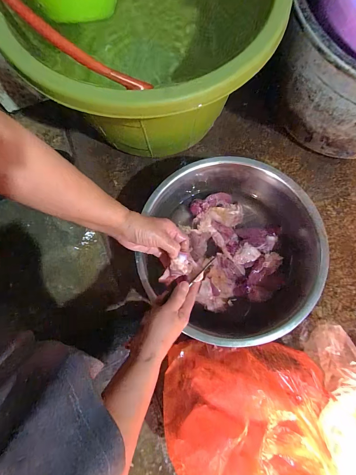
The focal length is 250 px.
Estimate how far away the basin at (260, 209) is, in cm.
53.7
